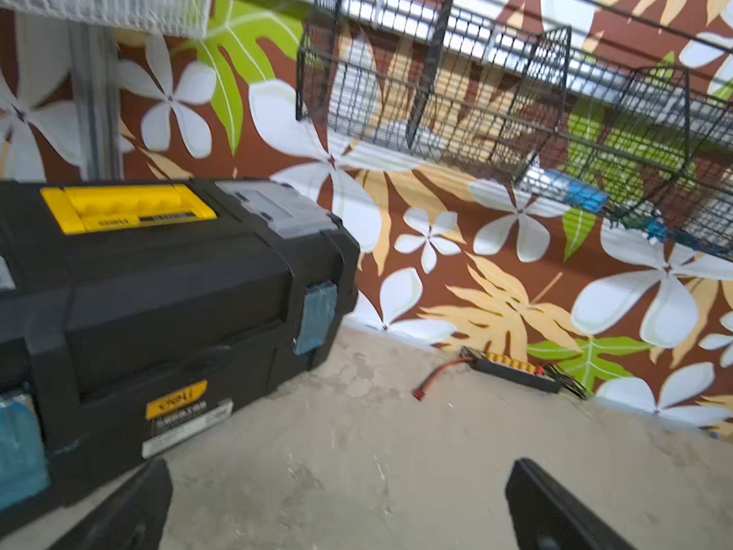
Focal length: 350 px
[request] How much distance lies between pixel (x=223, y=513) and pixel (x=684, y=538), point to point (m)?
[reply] 0.517
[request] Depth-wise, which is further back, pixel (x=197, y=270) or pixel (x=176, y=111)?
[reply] pixel (x=176, y=111)
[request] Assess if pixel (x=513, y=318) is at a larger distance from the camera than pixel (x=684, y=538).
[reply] yep
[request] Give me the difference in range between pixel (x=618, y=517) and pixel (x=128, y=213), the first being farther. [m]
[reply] 0.138
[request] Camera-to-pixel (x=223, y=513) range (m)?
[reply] 0.283
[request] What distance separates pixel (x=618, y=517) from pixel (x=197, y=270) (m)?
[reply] 0.519
